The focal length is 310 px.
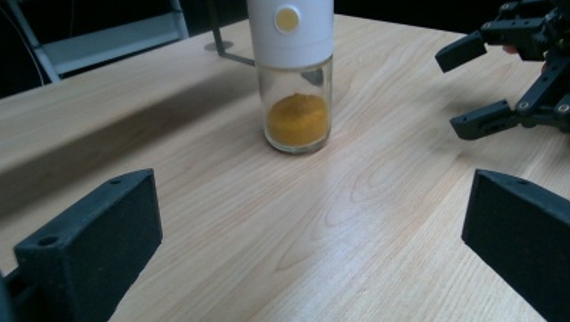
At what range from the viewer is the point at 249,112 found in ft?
1.019

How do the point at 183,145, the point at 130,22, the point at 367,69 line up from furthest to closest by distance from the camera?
the point at 130,22 → the point at 367,69 → the point at 183,145

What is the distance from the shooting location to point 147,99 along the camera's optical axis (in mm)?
349

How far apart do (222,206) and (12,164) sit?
20.5 cm

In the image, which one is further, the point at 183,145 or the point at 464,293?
the point at 183,145

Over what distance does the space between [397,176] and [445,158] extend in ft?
0.140

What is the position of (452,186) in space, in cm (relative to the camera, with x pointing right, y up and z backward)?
(11.5, -1.7, -21.6)

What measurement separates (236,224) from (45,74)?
5.100 feet

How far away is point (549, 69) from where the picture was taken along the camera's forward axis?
21.1 centimetres

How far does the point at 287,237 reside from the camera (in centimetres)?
19.3

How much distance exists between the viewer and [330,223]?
200 millimetres

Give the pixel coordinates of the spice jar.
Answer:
(297,69)

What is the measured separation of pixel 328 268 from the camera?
175 mm

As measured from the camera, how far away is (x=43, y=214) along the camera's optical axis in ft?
0.721

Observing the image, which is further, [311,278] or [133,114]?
[133,114]

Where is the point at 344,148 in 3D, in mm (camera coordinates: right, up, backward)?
(49, 10, -259)

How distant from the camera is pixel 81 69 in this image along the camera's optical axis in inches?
55.17

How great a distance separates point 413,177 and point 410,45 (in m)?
0.267
